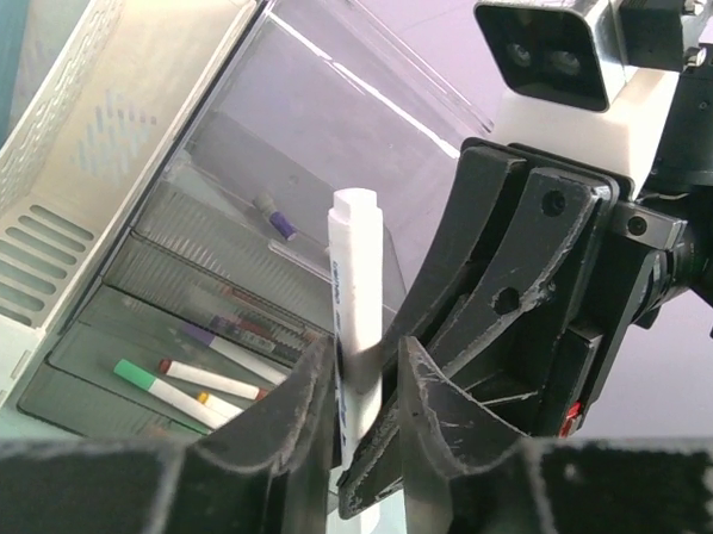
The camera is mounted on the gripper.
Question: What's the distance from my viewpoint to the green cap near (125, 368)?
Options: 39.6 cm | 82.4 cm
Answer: 39.6 cm

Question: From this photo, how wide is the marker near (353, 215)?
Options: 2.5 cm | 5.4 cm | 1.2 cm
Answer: 1.2 cm

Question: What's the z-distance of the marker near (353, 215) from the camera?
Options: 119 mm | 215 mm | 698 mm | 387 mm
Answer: 119 mm

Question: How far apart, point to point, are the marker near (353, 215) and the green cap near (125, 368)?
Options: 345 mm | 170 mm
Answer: 345 mm

